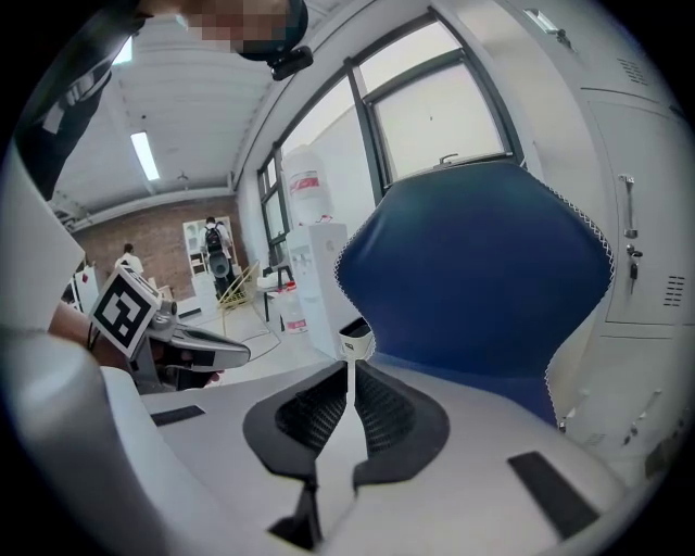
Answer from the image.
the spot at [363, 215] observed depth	1.5 metres
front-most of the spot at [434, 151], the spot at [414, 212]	The spot at [414, 212]
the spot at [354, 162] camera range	1.3 metres
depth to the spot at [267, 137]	2.0 metres
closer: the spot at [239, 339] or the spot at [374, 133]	The spot at [374, 133]
